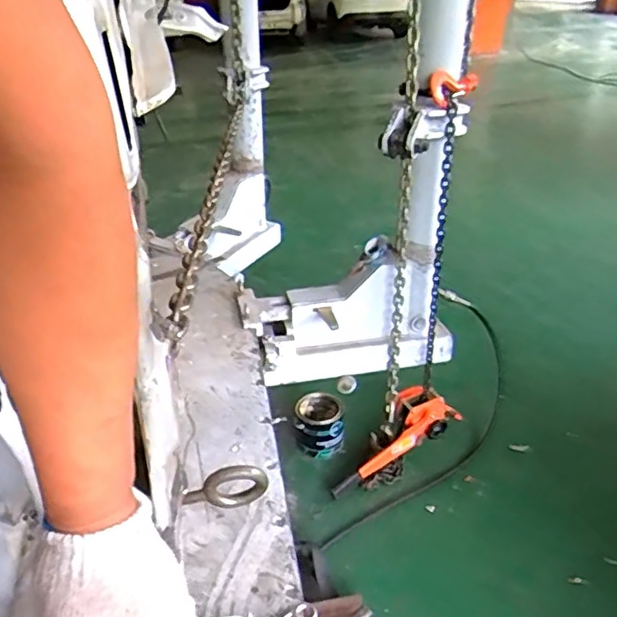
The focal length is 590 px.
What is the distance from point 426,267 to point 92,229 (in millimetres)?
1506

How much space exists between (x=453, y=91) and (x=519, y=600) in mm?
1303

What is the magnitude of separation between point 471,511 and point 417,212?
89.2cm

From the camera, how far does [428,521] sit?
68.72 inches

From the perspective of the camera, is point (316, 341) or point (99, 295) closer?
point (99, 295)

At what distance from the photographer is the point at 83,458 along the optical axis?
0.329 metres

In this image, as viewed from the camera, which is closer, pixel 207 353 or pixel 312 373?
pixel 207 353

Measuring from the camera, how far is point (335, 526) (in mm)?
1712

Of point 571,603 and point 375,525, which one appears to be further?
point 375,525

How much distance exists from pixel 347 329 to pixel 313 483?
484mm

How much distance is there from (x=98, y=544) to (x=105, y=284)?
16.7 centimetres

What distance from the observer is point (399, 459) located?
189.1cm

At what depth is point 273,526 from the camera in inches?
43.26

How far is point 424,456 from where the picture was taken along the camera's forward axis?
1942 millimetres

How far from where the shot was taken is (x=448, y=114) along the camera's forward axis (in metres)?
1.470

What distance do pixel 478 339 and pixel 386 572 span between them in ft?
2.766

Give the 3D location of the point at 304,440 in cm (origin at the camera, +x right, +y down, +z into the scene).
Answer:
(-1.5, 44.1, 197.8)

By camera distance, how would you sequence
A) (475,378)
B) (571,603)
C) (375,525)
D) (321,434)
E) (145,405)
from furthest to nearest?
(475,378), (321,434), (375,525), (571,603), (145,405)

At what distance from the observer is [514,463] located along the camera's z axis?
1.902m

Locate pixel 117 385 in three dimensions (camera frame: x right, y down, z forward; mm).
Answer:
(-105, 42, 325)

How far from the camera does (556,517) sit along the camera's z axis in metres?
1.709

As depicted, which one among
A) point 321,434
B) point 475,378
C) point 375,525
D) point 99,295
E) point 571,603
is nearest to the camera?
point 99,295

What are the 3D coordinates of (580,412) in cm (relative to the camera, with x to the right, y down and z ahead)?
(93.7, 35.7, 204.4)
